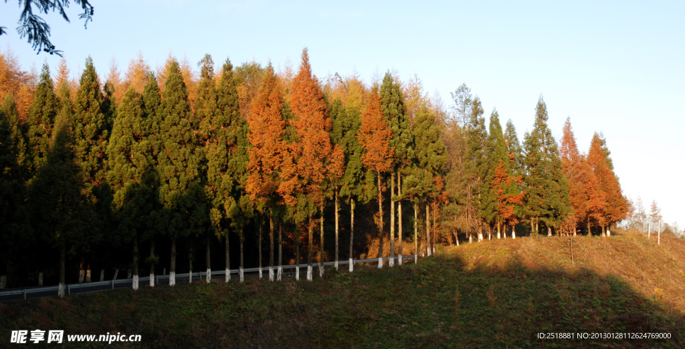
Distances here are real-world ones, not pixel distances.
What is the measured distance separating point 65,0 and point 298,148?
22.8 metres

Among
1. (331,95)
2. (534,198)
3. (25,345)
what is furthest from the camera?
(331,95)

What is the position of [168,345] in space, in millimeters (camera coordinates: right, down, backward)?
(-7526, 7410, -18984)

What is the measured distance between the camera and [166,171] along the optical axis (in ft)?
87.8

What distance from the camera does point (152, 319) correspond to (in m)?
20.6

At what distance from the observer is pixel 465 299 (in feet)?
89.6

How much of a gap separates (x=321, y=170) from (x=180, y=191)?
9.29 metres

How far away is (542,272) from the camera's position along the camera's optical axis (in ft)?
107

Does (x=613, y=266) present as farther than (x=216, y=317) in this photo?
Yes

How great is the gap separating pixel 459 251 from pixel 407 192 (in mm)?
10368

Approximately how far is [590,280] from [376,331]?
16.6m

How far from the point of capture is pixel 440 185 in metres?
39.5

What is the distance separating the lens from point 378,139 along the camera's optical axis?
34375 millimetres

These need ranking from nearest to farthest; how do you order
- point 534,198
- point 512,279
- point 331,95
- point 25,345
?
point 25,345, point 512,279, point 534,198, point 331,95

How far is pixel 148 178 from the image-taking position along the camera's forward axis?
26.2 metres

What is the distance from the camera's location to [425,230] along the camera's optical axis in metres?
43.5

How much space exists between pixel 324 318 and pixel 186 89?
17.5m

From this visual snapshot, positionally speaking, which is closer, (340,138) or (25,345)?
(25,345)

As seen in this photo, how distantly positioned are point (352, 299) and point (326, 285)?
2785 mm

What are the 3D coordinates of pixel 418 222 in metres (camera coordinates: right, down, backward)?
(6.99, 4.46, -40.31)

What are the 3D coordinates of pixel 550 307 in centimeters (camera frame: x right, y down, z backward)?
(1155, 742, -2434)

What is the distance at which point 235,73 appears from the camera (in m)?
61.4

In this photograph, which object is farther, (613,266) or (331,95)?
(331,95)
